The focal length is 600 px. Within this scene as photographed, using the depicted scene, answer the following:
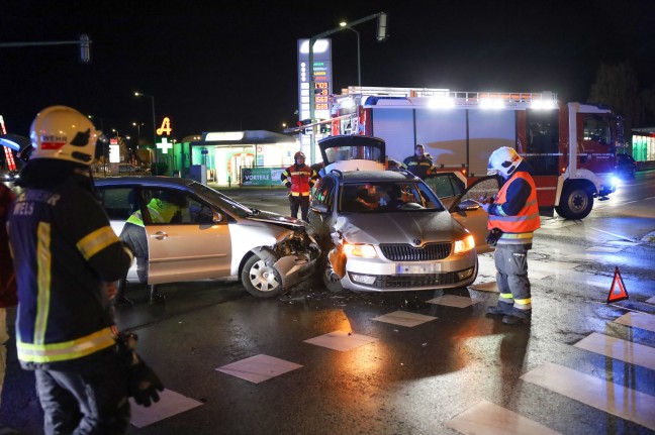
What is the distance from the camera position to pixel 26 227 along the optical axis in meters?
2.59

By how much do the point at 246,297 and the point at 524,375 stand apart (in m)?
3.96

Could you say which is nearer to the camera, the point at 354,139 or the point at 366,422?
the point at 366,422

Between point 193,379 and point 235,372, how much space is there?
351 millimetres

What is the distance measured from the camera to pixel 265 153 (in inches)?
1742

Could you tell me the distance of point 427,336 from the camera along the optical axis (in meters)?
5.96

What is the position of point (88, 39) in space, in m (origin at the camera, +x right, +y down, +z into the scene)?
(-7.80, -5.80, 19.50)

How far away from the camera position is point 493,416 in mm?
4094

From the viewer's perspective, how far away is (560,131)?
51.5ft

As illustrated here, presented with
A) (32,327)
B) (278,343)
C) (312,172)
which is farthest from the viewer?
(312,172)

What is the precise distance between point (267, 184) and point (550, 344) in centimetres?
3476

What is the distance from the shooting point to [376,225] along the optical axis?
749 centimetres

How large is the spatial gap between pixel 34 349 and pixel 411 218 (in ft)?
18.5

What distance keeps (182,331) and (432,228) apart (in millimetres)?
3216

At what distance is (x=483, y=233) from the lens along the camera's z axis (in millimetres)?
9328

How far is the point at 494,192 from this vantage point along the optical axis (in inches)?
464

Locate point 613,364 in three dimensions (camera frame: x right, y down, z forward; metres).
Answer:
(2.45, 1.27, 5.12)

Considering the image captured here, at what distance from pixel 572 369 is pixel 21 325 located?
422 cm

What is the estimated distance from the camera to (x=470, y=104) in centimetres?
1595

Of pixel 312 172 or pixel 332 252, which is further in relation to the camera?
pixel 312 172

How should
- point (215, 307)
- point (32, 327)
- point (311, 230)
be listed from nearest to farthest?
point (32, 327) < point (215, 307) < point (311, 230)

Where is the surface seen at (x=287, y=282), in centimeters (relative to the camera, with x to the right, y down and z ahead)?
(-50, 81, 747)

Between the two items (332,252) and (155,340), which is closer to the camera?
(155,340)
